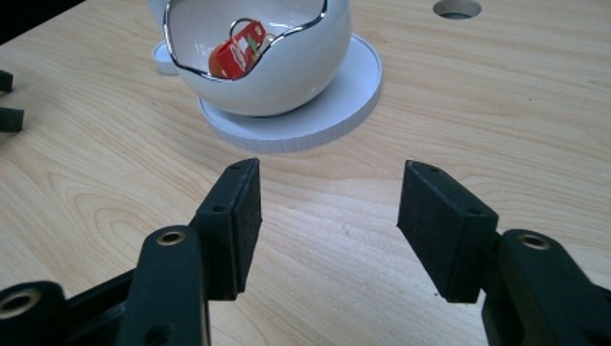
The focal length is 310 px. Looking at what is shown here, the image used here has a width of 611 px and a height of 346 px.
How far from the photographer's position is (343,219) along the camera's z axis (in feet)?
0.672

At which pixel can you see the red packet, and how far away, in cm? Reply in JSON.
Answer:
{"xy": [238, 48], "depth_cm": 23.3}

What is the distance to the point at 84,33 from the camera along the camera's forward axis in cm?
43.7

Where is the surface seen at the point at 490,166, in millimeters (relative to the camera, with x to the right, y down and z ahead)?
(127, -4, 213)

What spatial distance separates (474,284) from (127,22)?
0.527 m

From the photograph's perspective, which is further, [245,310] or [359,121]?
[359,121]

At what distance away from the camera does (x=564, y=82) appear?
25.2 cm

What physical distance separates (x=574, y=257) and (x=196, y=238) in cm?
20.3

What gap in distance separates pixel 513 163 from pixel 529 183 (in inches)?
0.69

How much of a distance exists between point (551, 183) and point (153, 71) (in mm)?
380

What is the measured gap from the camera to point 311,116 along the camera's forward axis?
24.7 centimetres

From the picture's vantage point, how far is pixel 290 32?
7.08 inches

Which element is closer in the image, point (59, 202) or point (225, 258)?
point (225, 258)

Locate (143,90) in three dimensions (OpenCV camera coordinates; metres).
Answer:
(-0.171, -0.087, 0.329)

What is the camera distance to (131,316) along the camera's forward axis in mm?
50

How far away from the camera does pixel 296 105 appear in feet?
0.758

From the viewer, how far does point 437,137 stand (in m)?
0.235

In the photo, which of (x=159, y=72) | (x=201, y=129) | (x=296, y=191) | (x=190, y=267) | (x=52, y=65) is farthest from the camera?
(x=52, y=65)
